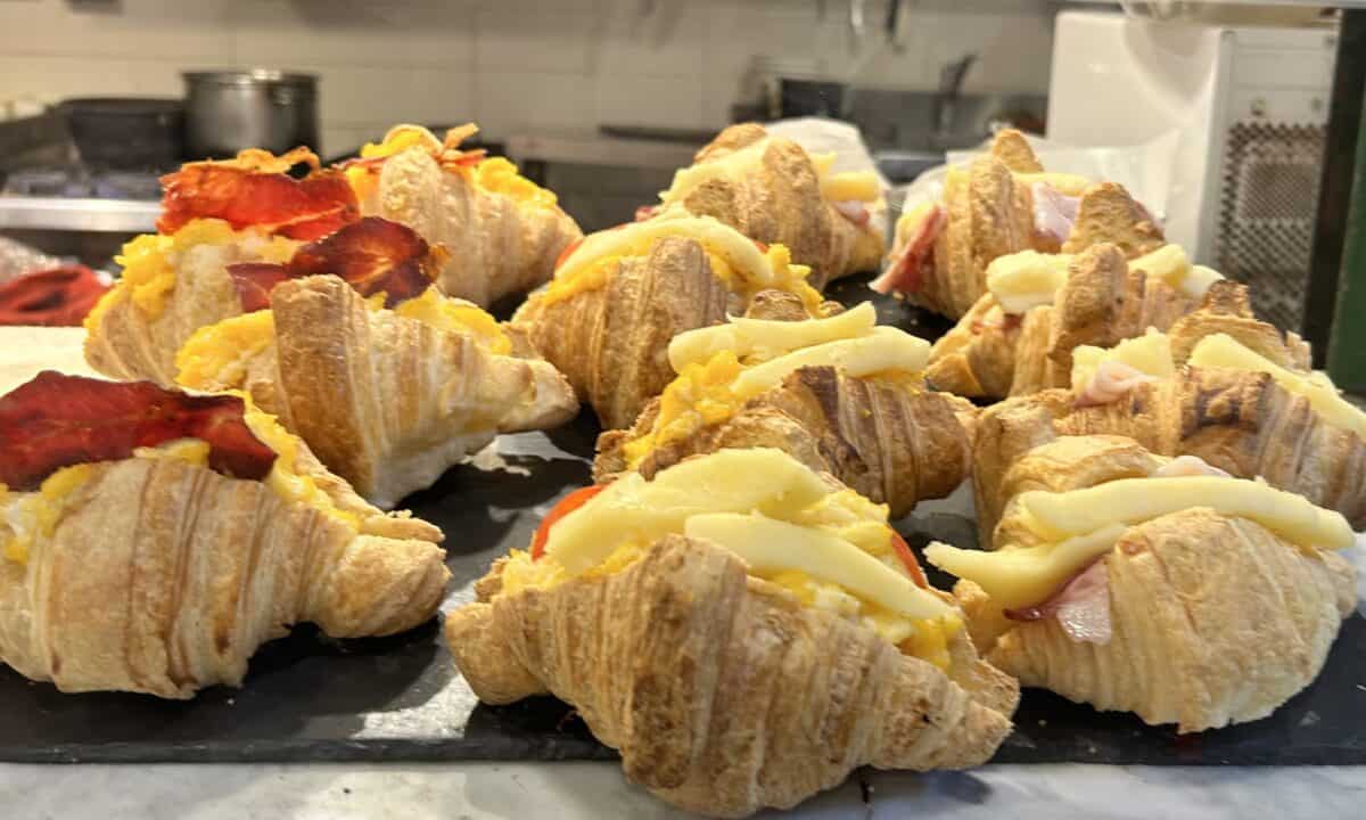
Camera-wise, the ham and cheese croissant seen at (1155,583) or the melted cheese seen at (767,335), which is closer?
the ham and cheese croissant
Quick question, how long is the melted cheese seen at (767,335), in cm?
approximately 7.1 cm
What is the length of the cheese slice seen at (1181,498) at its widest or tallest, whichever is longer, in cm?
approximately 9.8 cm
